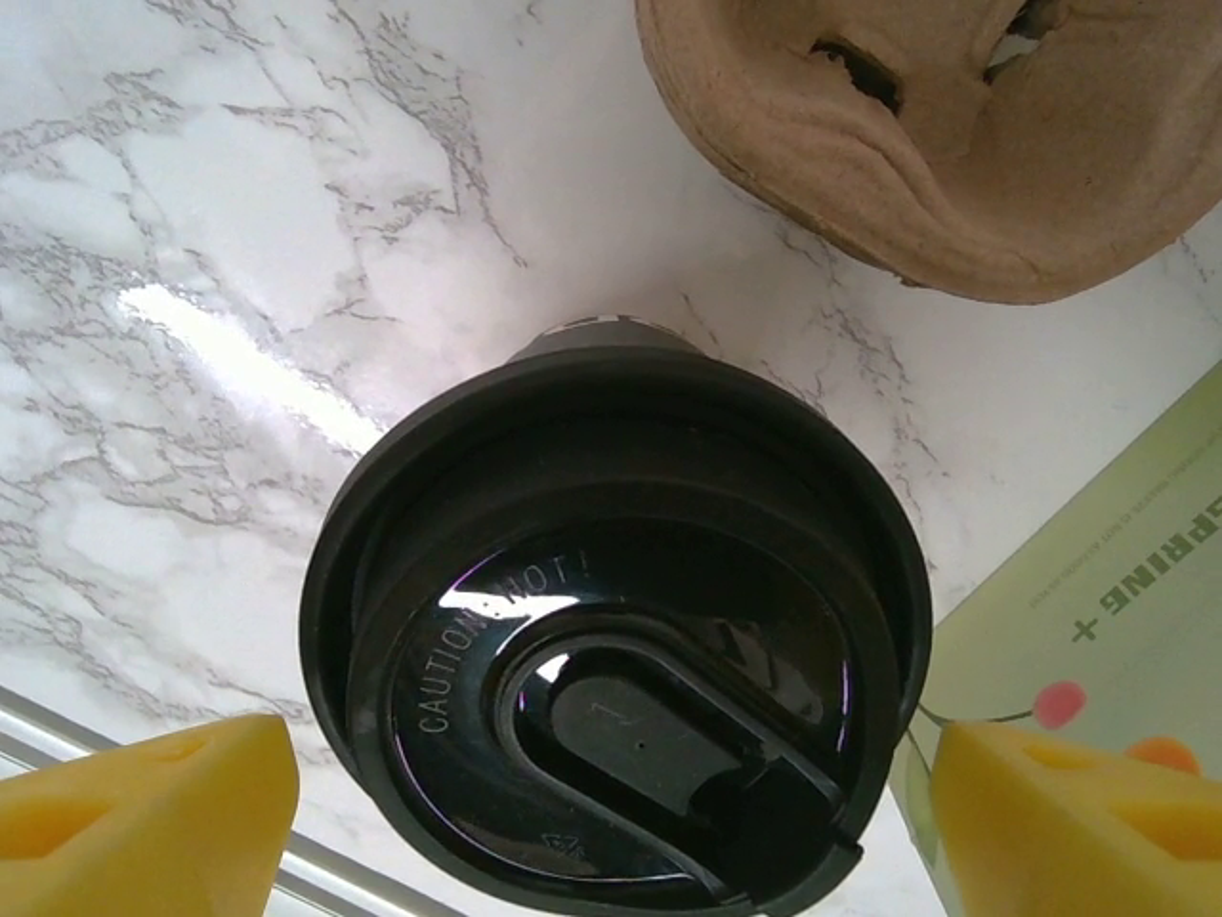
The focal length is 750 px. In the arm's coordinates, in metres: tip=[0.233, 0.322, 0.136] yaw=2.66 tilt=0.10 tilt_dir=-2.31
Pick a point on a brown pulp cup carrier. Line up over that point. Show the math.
Brown pulp cup carrier: pixel (978, 172)
Spot straight below the gripper: (615, 746)
Error right in the picture ≈ 0.073 m
Error up in the picture ≈ 0.071 m
Picture right, in the arm's axes = (cos(yaw), sin(yaw)) = (cos(2.66), sin(2.66)) = (-0.886, 0.463)
Picture up, in the arm's axes = (-sin(yaw), cos(yaw)) = (-0.463, -0.886)
Move = error right · picture right + error up · picture up = 0.073 · (-0.886, 0.463) + 0.071 · (-0.463, -0.886) = (-0.098, -0.029) m
Goal = tip + move = (0.233, 0.322) + (-0.098, -0.029) = (0.135, 0.293) m
Distance to move = √((-0.098)² + (-0.029)²) = 0.102 m
Lined up already (within 0.02 m)? 0.102 ≥ 0.02, so no
